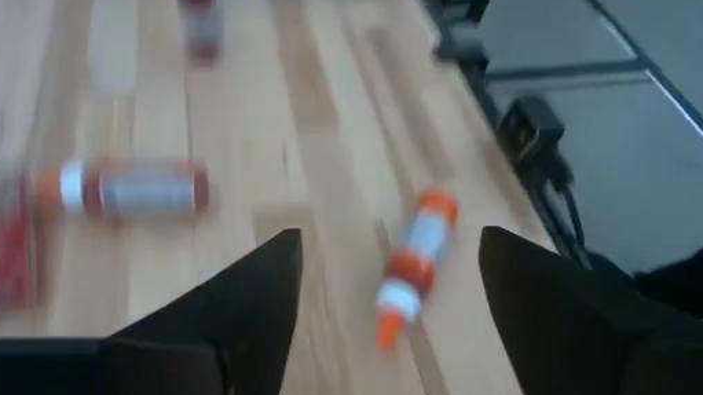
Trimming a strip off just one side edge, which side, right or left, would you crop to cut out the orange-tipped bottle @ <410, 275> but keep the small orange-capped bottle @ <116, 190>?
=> right
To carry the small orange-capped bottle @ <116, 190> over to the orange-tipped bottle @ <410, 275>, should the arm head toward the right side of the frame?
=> yes
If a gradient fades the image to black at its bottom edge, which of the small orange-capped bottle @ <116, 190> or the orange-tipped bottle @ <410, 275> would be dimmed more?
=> the orange-tipped bottle
